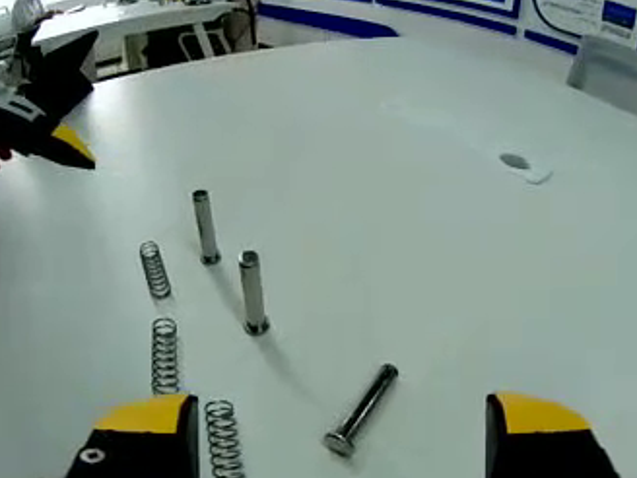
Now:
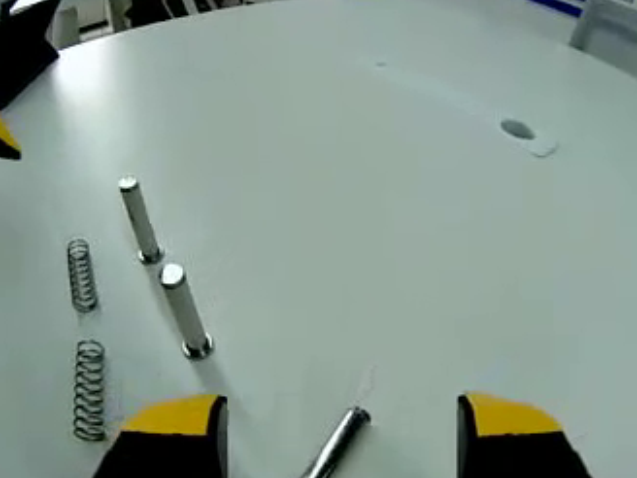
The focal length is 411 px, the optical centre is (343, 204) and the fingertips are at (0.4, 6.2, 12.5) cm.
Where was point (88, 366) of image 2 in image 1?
[164, 339]
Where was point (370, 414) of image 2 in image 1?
[398, 371]
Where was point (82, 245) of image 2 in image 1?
[153, 246]
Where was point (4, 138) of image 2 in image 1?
[82, 150]
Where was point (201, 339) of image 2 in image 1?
[261, 317]
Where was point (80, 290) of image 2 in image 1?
[155, 281]
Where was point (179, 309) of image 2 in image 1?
[248, 289]
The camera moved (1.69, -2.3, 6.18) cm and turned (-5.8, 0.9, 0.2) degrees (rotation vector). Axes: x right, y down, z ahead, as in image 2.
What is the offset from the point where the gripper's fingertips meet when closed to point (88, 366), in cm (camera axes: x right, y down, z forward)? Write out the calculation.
Match in image 1: (164, 339)
Lens distortion: too large to triangulate
Depth by eye ~ 17.4 cm
Right of the camera ~ -13.4 cm
Down from the camera ~ 8.5 cm
Offset = (right, down, depth) - fingertips = (-13.4, 8.5, 17.4) - (0.4, 6.2, 12.5) = (-13.8, 2.3, 4.9) cm
Between the fingers? no
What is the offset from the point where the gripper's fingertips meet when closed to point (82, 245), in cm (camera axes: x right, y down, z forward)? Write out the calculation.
Match in image 1: (153, 246)
Lens distortion: too large to triangulate
Depth by eye ~ 23.1 cm
Right of the camera ~ -17.2 cm
Down from the camera ~ 2.7 cm
Offset = (right, down, depth) - fingertips = (-17.2, 2.7, 23.1) - (0.4, 6.2, 12.5) = (-17.6, -3.5, 10.6) cm
Between the fingers? no
